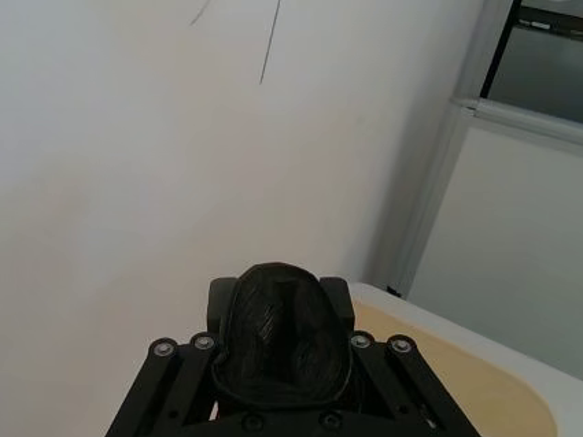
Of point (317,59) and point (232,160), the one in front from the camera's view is point (232,160).
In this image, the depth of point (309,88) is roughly 0.431 m.
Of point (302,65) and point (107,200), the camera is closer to point (107,200).
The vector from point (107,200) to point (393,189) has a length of 0.693 m.
